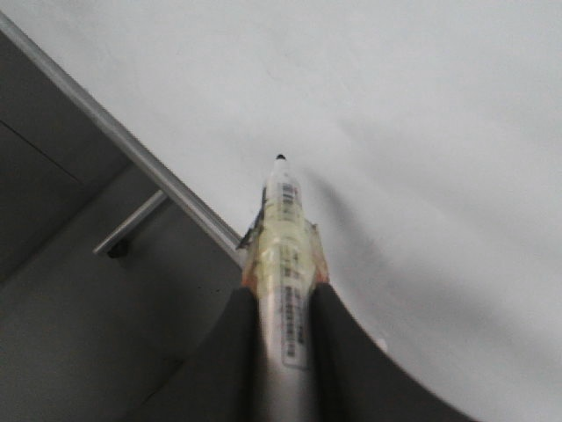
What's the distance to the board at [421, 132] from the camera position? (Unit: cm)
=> Around 19 centimeters.
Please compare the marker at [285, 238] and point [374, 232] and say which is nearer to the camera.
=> That would be the marker at [285, 238].
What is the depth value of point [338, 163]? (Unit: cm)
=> Close to 22 centimeters.
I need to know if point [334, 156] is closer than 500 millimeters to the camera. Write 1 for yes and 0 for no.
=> 1
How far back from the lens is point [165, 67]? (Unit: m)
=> Looks like 0.29 meters.
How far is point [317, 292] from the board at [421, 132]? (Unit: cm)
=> Straight line: 11 centimeters.
